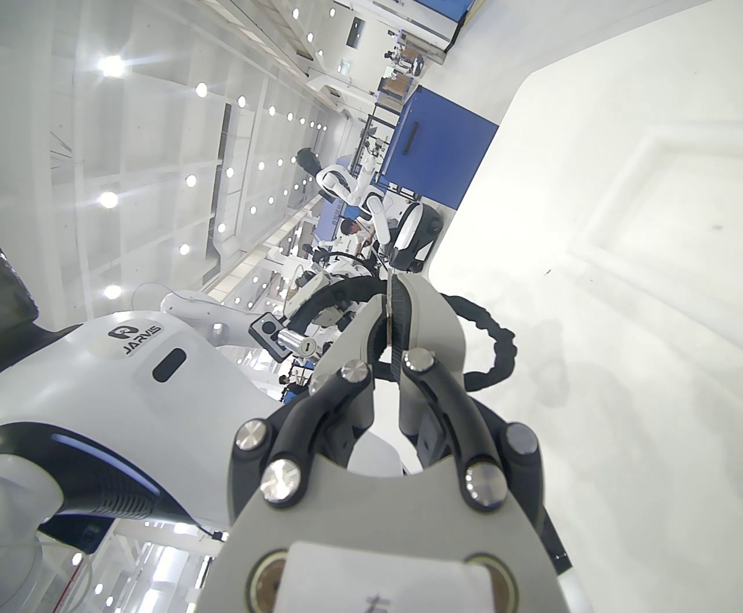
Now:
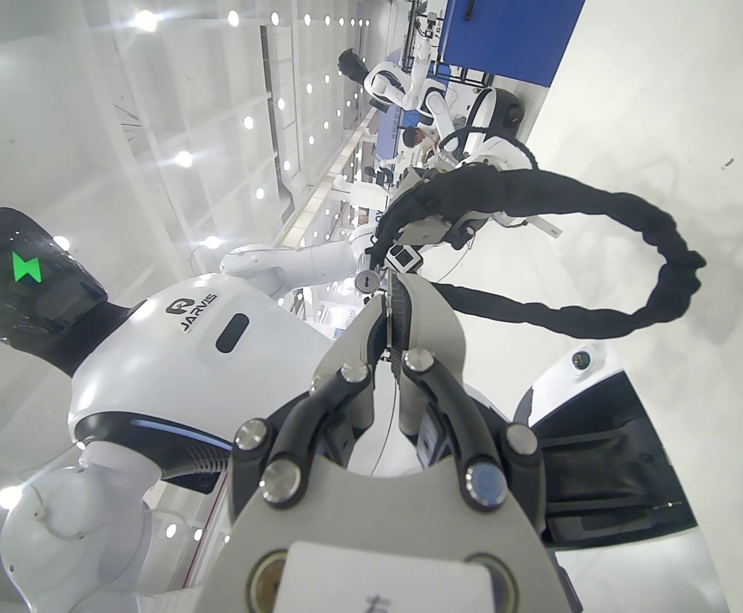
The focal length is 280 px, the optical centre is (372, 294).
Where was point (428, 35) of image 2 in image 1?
[375, 154]
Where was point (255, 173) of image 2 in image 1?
[184, 229]
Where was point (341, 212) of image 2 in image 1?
[270, 282]
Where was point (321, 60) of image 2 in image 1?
[277, 146]
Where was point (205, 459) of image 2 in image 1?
[113, 493]
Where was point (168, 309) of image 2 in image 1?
[111, 332]
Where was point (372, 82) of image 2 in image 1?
[323, 177]
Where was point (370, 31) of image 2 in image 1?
[326, 135]
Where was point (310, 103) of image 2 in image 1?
[259, 178]
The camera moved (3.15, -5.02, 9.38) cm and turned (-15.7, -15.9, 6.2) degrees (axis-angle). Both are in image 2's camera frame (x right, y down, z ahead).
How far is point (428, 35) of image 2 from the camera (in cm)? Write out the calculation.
Same point in image 1: (375, 154)
Lens distortion: too large to triangulate
Estimated depth ≈ 217.1 cm
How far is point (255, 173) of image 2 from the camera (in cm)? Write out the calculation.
Same point in image 1: (184, 229)
Lens distortion: small
Corrected for the turn = (184, 229) rotated by (15.7, 15.9, -6.2) degrees = (261, 173)
Parallax in x = 261 - 255 = 6 px, too small to triangulate
Estimated depth ≈ 470.9 cm
